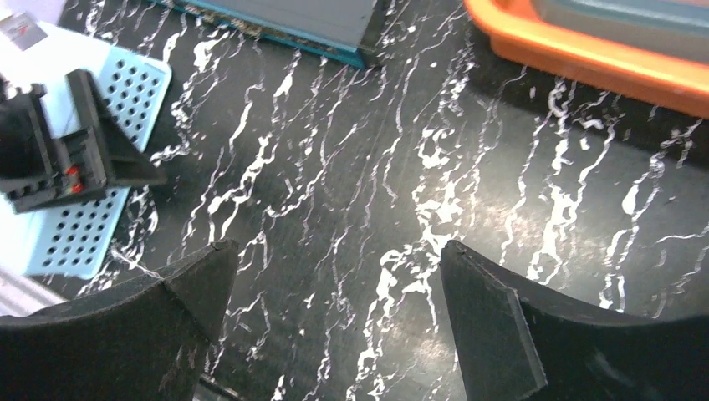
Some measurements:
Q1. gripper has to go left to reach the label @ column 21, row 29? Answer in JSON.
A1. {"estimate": true}

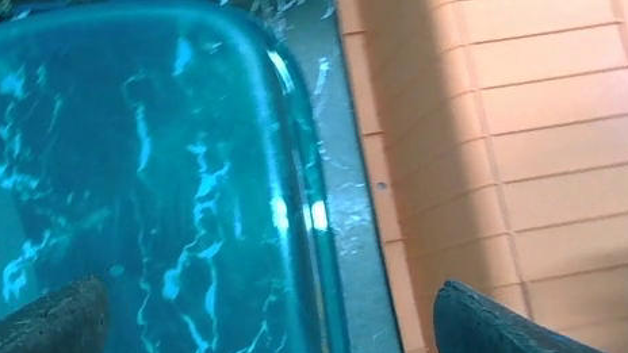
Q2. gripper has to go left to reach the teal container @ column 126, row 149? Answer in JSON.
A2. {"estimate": true}

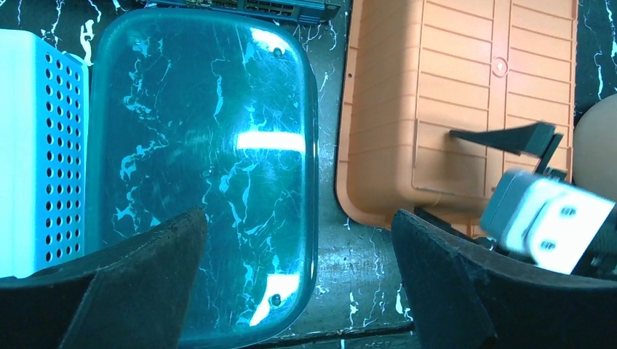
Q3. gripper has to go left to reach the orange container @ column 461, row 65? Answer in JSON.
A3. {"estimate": false}

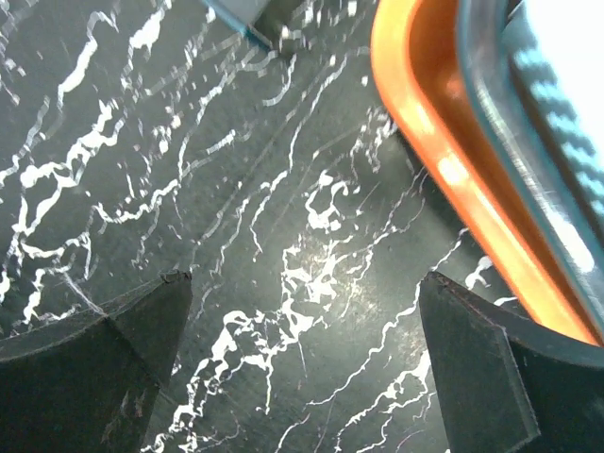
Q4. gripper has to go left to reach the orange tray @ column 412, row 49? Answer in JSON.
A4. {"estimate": false}

